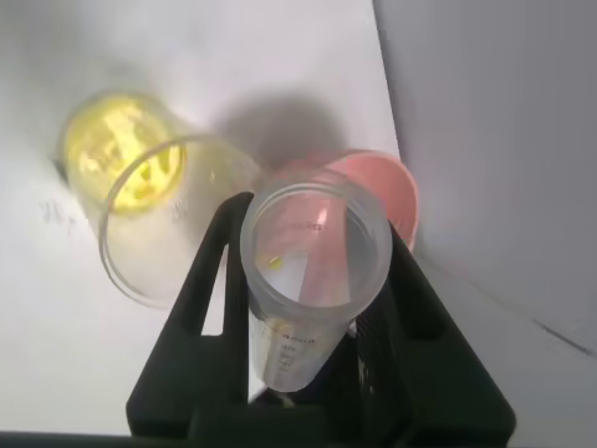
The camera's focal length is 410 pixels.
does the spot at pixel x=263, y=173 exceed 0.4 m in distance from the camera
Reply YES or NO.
NO
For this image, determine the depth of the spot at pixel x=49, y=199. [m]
0.220 m
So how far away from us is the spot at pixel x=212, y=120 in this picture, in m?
0.262 m
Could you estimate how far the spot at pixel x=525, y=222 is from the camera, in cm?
32.9 cm
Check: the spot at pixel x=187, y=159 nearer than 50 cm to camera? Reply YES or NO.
YES
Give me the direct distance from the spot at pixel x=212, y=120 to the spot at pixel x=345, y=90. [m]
0.115 m
